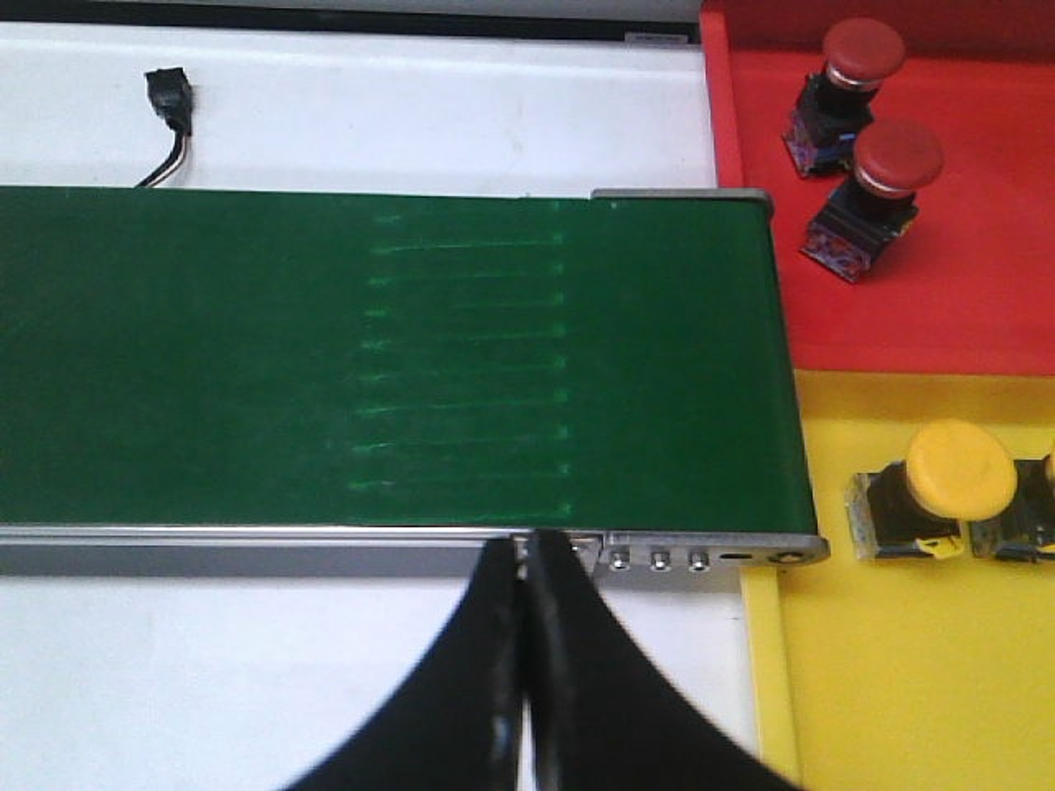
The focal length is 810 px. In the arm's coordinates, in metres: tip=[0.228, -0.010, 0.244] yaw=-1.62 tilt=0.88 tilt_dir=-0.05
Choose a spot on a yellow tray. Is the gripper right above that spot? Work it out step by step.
Yellow tray: pixel (907, 674)
Going straight down, the gripper lands at: (544, 752)
Error right in the picture ≈ 0.146 m
Error up in the picture ≈ 0.027 m
Picture right, in the arm's axes = (cos(yaw), sin(yaw)) = (cos(-1.62), sin(-1.62)) = (-0.049, -0.999)
Picture up, in the arm's axes = (-sin(yaw), cos(yaw)) = (0.999, -0.049)
Move = error right × picture right + error up × picture up = 0.146 × (-0.049, -0.999) + 0.027 × (0.999, -0.049) = (0.020, -0.147) m
Target = tip + move = (0.228, -0.010) + (0.020, -0.147) = (0.248, -0.157) m
Length of the move = √(0.020² + (-0.147)²) = 0.148 m
Lined up (within 0.02 m)? 0.148 ≥ 0.02, so no
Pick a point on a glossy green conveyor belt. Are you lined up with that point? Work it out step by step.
Glossy green conveyor belt: pixel (225, 358)
Going straight down, the gripper lands at: (544, 752)
Error right in the picture ≈ -0.120 m
Error up in the picture ≈ 0.133 m
Picture right, in the arm's axes = (cos(yaw), sin(yaw)) = (cos(-1.62), sin(-1.62)) = (-0.049, -0.999)
Picture up, in the arm's axes = (-sin(yaw), cos(yaw)) = (0.999, -0.049)
Move = error right × picture right + error up × picture up = -0.120 × (-0.049, -0.999) + 0.133 × (0.999, -0.049) = (0.139, 0.113) m
Target = tip + move = (0.228, -0.010) + (0.139, 0.113) = (0.367, 0.103) m
Length of the move = √(0.139² + 0.113²) = 0.179 m
Lined up (within 0.02 m)? 0.179 ≥ 0.02, so no
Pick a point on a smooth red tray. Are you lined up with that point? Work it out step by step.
Smooth red tray: pixel (958, 300)
Going straight down, the gripper lands at: (544, 752)
Error right in the picture ≈ 0.211 m
Error up in the picture ≈ 0.203 m
Picture right, in the arm's axes = (cos(yaw), sin(yaw)) = (cos(-1.62), sin(-1.62)) = (-0.049, -0.999)
Picture up, in the arm's axes = (-sin(yaw), cos(yaw)) = (0.999, -0.049)
Move = error right × picture right + error up × picture up = 0.211 × (-0.049, -0.999) + 0.203 × (0.999, -0.049) = (0.192, -0.221) m
Target = tip + move = (0.228, -0.010) + (0.192, -0.221) = (0.420, -0.231) m
Length of the move = √(0.192² + (-0.221)²) = 0.293 m
Lined up (within 0.02 m)? 0.293 ≥ 0.02, so no
